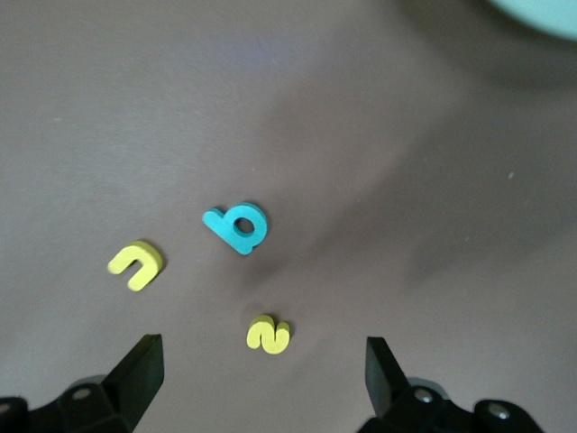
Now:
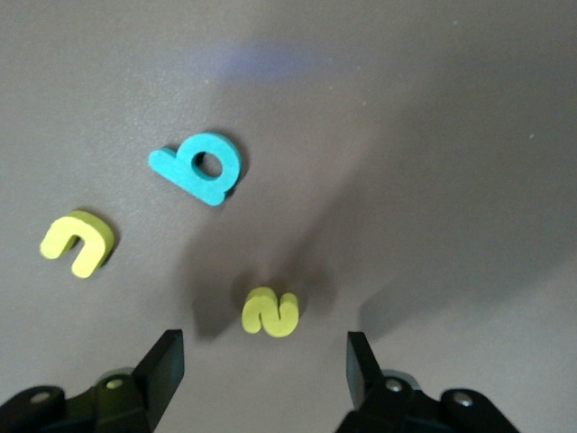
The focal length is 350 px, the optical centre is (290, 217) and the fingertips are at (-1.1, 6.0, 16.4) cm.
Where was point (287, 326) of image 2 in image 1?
[279, 346]
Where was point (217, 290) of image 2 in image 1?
[232, 312]
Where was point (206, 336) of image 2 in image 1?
[217, 347]
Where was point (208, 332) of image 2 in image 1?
[220, 344]
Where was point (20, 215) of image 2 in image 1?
[98, 239]
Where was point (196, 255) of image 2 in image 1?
[222, 285]
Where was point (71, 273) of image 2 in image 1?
[127, 286]
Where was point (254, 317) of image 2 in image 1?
[256, 336]
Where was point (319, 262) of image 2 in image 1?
[310, 303]
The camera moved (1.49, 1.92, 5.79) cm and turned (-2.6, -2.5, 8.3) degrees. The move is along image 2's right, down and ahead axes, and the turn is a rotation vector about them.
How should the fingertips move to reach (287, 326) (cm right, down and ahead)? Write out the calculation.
In image 1: (279, 346)
Lens distortion: small
With the camera's turn undone = (279, 346) rotated by (2.6, 2.5, -8.3) degrees = (312, 328)
Shift in x = 312 - 287 = 25 px
Pixels from centre = 312 - 290 = 22 px
Depth = (focal length * move right - pixels from centre * move ahead) / shift = (350 * 1.49 - 22 * 5.79) / 25 = (521.5 - 127.38) / 25 = 394.12 / 25 = 15.8 cm
Right of the camera = (x - centre x) * depth / focal length = (287 - 290) * 15.8 / 350 = -0.1 cm
Down from the camera = (y - centre y) * depth / focal length = (326 - 217) * 15.8 / 350 = 4.9 cm
Offset = (right, down, depth) - fingertips = (-0.1, 4.9, 15.8) - (-1.1, 6.0, 16.4) = (1.0, -1.1, -0.6) cm
Would closing now pinch that exact spot? maybe
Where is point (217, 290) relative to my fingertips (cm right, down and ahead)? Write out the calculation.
In image 1: (232, 312)
Lens distortion: small
With the camera's turn undone = (232, 312) rotated by (2.6, 2.5, -8.3) degrees = (261, 301)
Shift in x = 261 - 217 = 44 px
Pixels from centre = 261 - 290 = -29 px
Depth = (focal length * move right - pixels from centre * move ahead) / shift = (350 * 1.49 - (-29) * 5.79) / 44 = (521.5 - (-167.91)) / 44 = 689.41 / 44 = 15.7 cm
Right of the camera = (x - centre x) * depth / focal length = (217 - 290) * 15.7 / 350 = -3.3 cm
Down from the camera = (y - centre y) * depth / focal length = (290 - 217) * 15.7 / 350 = 3.3 cm
Offset = (right, down, depth) - fingertips = (-3.3, 3.3, 15.7) - (-1.1, 6.0, 16.4) = (-2.2, -2.7, -0.7) cm
Would closing now pinch that exact spot? no
